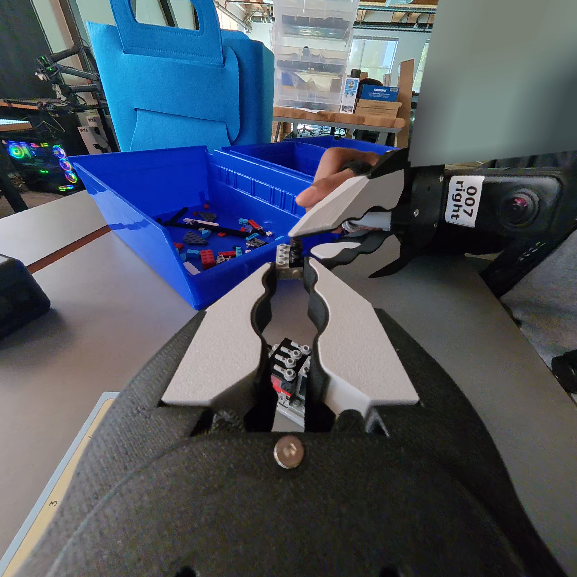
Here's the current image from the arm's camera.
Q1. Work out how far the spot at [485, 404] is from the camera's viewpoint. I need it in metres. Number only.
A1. 0.207

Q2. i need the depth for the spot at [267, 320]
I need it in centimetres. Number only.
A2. 11.2

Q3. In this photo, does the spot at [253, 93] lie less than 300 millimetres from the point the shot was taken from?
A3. No

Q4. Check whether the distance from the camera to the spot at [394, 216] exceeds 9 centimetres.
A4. Yes

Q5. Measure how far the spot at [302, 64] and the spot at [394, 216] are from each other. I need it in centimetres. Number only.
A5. 165.1

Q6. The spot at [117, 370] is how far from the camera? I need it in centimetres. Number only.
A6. 20.4

